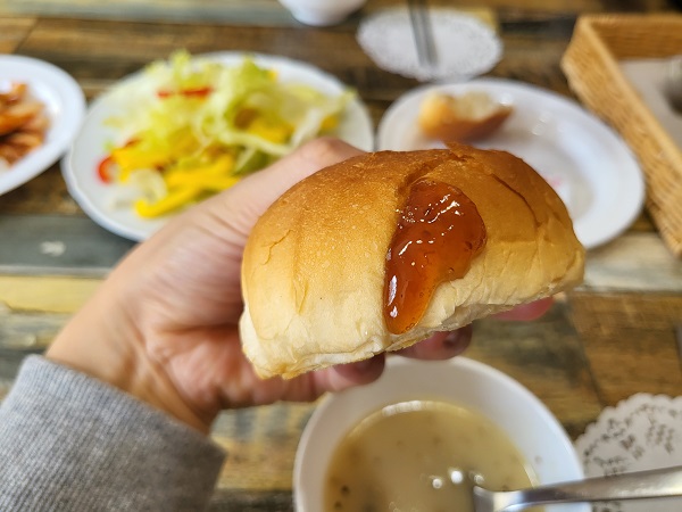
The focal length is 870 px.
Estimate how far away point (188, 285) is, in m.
0.480
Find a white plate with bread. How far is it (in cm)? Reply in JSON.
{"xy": [537, 142], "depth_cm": 66.9}
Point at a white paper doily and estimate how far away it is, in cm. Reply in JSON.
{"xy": [449, 43], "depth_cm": 75.4}
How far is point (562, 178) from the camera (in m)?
0.643
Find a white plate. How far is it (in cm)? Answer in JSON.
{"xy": [107, 134], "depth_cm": 64.6}
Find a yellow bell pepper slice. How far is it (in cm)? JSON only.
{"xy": [166, 203], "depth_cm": 59.5}
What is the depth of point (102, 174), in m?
0.612
